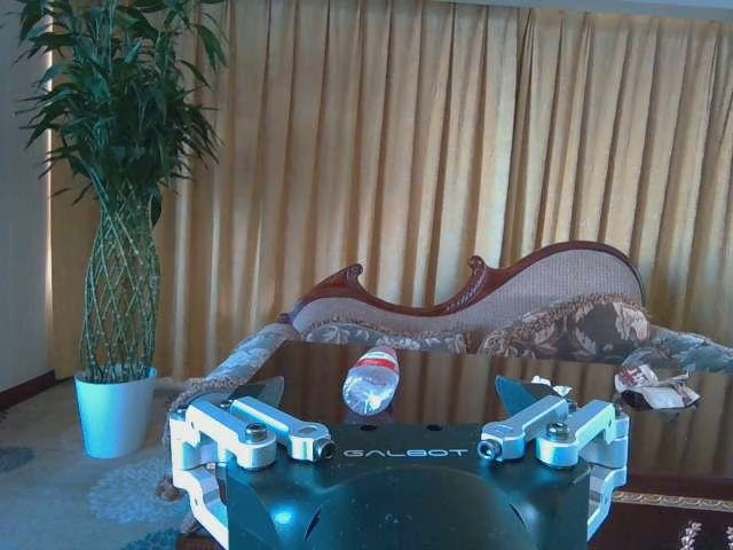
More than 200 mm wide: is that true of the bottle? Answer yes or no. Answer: No
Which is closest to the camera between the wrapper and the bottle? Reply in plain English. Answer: I'd say the bottle.
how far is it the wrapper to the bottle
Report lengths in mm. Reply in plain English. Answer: approx 486 mm
